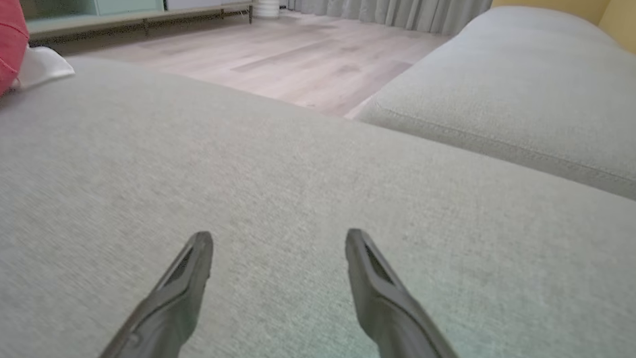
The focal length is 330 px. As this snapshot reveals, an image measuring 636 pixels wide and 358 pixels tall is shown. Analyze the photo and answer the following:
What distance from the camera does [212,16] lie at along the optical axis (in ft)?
9.80

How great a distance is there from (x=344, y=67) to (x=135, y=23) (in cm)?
156.7

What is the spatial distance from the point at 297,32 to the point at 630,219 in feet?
9.03

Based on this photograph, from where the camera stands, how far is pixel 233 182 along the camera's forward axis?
194 millimetres

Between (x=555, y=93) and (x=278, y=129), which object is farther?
(x=555, y=93)

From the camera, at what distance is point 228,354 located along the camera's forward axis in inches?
4.19

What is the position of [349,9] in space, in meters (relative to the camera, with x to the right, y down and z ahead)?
(0.292, -1.669, 3.537)

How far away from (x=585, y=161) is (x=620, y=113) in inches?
5.45

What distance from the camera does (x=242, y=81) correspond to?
1.59m

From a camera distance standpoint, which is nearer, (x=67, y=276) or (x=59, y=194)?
(x=67, y=276)

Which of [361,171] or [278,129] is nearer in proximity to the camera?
[361,171]

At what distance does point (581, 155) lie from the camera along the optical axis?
425mm

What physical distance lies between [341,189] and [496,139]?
1.079 feet

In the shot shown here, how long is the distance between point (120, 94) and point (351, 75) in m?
1.64

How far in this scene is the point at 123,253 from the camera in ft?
0.45

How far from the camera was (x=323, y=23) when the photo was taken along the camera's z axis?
3.18m

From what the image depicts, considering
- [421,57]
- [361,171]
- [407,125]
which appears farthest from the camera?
[421,57]

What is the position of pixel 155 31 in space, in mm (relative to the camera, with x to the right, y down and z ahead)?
(-1158, -1055, 2341)

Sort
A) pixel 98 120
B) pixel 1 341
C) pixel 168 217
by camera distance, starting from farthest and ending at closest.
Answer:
1. pixel 98 120
2. pixel 168 217
3. pixel 1 341

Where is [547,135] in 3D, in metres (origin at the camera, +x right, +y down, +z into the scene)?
(0.278, -0.051, 0.444)

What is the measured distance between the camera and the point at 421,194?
0.21m

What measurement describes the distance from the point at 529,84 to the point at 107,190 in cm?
58.7

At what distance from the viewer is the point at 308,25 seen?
3.06 metres
